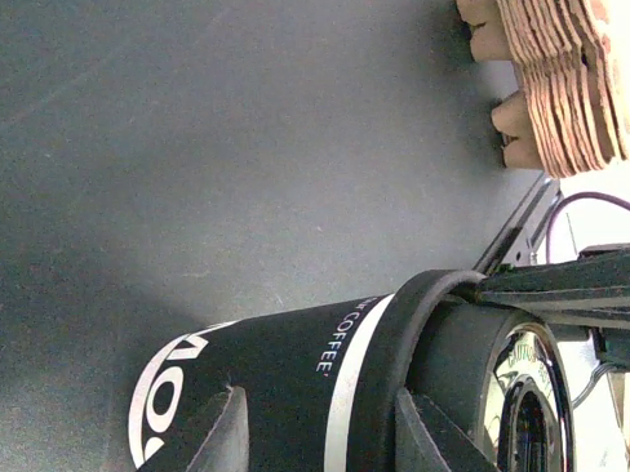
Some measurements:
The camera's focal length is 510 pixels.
Point (145, 205) is at a depth of 18.3 centimetres.
Point (420, 303) lies at roughly 10.5 centimetres from the camera.
The distance from the camera to point (230, 197) is 21.6 centimetres.
The camera's distance to point (289, 8) comes out to 26.6 centimetres.
In camera coordinates, point (39, 452) has a depth of 14.4 centimetres.
The distance between the lens and point (141, 123) is 18.7 centimetres.
